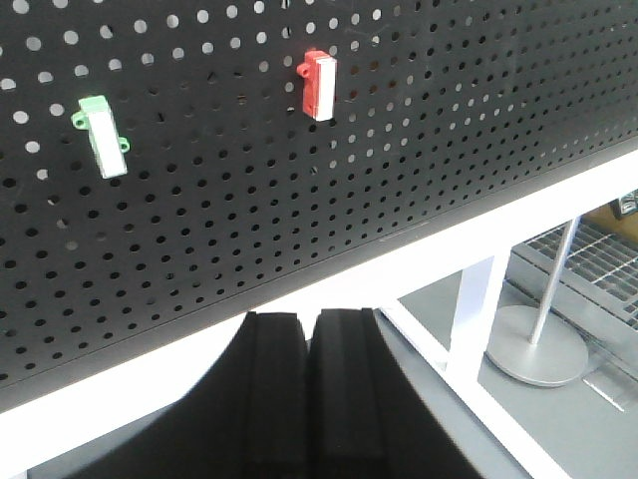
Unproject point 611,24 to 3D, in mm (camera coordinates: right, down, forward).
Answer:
(261, -167, 426)

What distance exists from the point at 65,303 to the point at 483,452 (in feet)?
3.665

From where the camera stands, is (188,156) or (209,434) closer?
(209,434)

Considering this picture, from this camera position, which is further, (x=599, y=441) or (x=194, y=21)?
(x=599, y=441)

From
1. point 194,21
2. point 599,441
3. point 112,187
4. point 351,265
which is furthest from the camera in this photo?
point 599,441

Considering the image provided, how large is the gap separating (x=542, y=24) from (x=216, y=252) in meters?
0.303

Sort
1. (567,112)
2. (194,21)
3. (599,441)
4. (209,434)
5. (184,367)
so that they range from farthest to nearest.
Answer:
(599,441), (567,112), (184,367), (194,21), (209,434)

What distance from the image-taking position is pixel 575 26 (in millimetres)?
404

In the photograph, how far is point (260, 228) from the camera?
341 millimetres

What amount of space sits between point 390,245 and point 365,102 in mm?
144

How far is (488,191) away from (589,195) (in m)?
0.127

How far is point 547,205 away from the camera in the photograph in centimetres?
48.9

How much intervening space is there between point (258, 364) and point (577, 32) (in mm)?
436

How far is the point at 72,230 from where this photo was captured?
0.275 metres

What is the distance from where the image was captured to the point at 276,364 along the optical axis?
0.085m

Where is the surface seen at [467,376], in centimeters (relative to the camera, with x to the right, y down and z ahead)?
(38.9, 39.1, 121.8)

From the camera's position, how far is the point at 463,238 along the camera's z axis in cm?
45.1

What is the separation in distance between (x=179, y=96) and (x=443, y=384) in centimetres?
121.2

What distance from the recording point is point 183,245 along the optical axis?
12.49 inches

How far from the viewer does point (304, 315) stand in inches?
15.05

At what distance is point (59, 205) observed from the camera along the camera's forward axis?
0.265 metres

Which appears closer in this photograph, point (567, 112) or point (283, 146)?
point (283, 146)

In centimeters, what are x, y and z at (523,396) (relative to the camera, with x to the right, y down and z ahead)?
(54.3, 45.1, 125.3)
